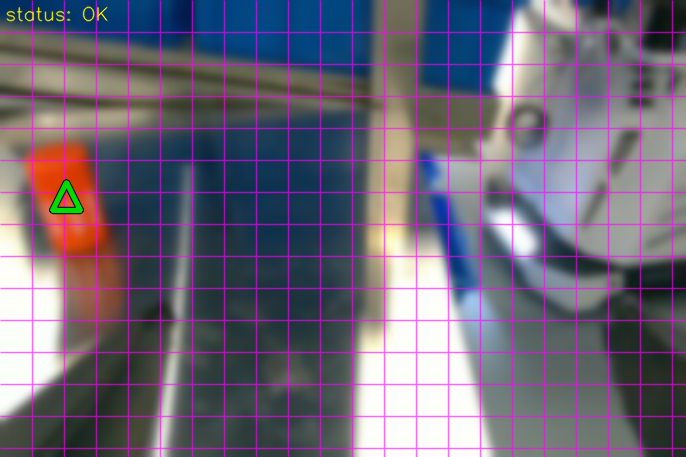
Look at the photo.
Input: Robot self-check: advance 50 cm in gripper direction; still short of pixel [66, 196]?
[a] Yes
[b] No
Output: b
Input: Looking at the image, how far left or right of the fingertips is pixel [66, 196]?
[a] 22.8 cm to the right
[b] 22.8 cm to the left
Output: b
